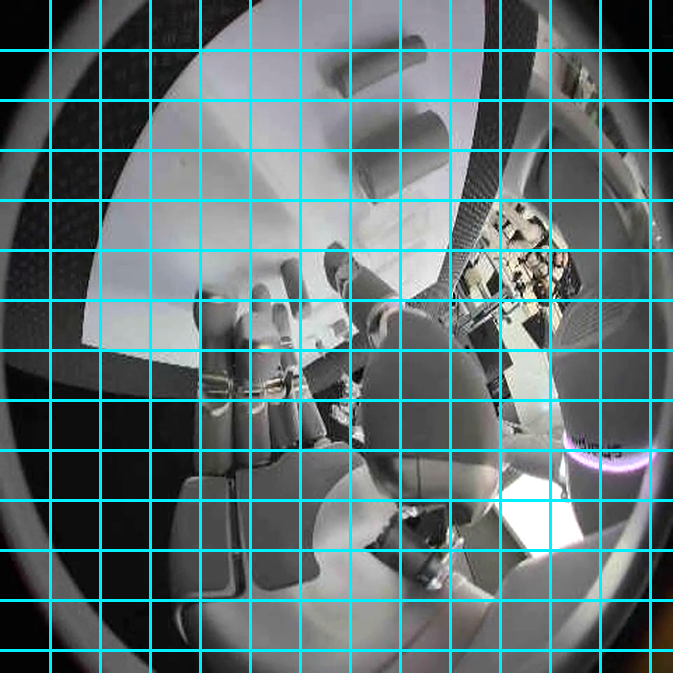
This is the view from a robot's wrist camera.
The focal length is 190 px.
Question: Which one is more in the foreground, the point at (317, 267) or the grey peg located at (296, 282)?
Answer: grey peg located at (296, 282)

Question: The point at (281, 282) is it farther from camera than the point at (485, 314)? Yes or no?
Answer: No

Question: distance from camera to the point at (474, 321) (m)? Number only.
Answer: 1.078

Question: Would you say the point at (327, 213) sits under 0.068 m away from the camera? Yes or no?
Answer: No

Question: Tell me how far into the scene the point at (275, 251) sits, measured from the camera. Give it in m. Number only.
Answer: 0.147

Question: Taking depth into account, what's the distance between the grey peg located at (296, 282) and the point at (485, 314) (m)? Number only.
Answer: 1.393

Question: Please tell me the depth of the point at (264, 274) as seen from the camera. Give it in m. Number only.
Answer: 0.160

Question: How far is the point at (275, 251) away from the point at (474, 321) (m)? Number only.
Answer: 1.386

